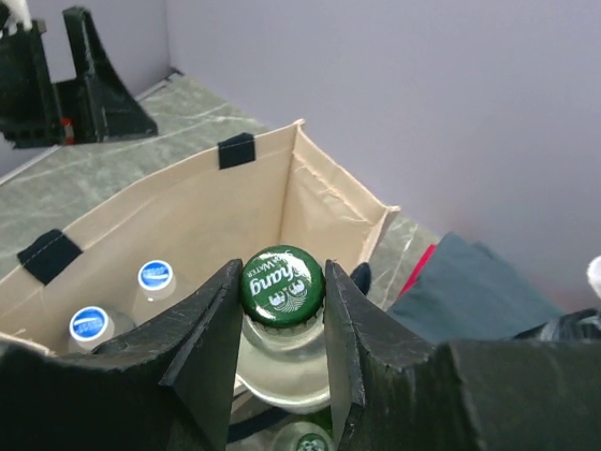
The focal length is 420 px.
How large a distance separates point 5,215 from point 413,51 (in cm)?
62.0

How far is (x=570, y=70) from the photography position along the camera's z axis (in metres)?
0.447

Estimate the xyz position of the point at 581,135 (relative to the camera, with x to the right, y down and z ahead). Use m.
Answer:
(0.322, -0.103, 0.479)

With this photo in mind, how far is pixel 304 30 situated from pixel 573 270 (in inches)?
20.27

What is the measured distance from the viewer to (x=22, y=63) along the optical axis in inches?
12.10

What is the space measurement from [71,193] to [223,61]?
13.66 inches

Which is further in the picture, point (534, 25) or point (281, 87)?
point (281, 87)

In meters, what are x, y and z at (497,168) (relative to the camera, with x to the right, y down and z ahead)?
(0.264, -0.077, 0.564)

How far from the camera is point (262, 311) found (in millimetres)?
97

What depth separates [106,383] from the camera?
0.032 m

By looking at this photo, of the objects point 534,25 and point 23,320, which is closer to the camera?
point 23,320

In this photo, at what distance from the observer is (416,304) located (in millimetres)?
566

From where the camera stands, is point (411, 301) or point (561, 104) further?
point (411, 301)

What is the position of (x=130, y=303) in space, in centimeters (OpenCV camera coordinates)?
(-17.5, 8.0, 43.3)

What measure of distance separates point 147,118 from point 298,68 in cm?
34.8

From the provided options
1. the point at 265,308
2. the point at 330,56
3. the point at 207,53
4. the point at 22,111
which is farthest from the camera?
the point at 207,53

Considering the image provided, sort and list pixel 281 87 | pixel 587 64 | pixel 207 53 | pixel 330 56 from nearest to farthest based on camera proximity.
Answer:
pixel 587 64 < pixel 330 56 < pixel 281 87 < pixel 207 53

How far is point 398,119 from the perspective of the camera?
612 millimetres

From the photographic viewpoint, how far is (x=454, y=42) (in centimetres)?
50.2

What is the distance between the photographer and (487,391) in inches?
1.25

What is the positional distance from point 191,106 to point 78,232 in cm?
50.3

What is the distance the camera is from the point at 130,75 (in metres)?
0.780
